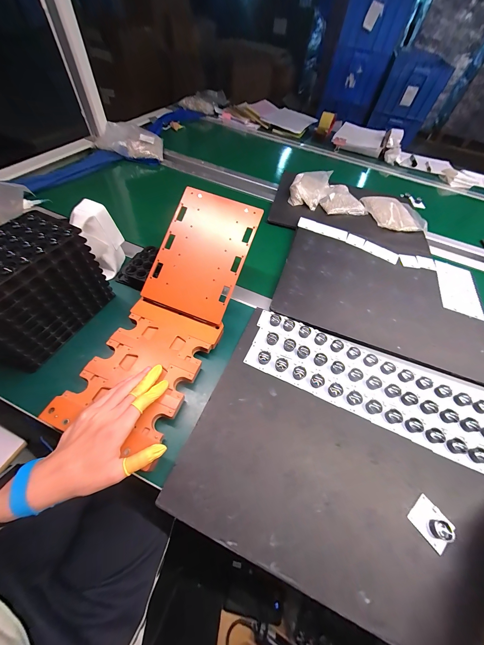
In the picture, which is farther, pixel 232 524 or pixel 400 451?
pixel 400 451

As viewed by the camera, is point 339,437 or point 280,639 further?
point 280,639

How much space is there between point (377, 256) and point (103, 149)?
0.971 m

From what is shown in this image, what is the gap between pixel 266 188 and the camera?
29.92 inches

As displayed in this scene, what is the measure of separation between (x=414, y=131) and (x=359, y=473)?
2576mm

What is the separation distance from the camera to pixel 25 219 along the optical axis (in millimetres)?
345

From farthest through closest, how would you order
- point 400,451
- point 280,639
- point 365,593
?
1. point 280,639
2. point 400,451
3. point 365,593

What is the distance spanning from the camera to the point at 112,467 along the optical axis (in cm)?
27.1

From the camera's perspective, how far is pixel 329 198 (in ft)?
2.456

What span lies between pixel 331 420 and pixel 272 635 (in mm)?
666

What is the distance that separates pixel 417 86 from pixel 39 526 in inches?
111.07

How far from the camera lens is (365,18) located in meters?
1.467

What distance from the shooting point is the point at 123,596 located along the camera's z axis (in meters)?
0.330

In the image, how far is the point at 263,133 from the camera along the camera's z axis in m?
1.099

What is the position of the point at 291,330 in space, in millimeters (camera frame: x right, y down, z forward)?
(100, 16, 459)

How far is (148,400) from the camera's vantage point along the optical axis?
0.315m

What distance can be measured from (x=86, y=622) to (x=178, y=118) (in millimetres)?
1582

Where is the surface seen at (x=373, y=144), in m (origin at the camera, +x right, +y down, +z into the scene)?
(0.600, -0.811, 1.030)

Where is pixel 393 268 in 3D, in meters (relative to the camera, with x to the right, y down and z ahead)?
(0.393, -0.140, 0.587)

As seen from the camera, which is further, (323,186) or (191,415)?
(323,186)

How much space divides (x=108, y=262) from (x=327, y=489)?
568mm

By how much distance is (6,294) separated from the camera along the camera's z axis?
0.293m

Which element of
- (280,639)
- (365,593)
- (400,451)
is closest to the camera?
(365,593)
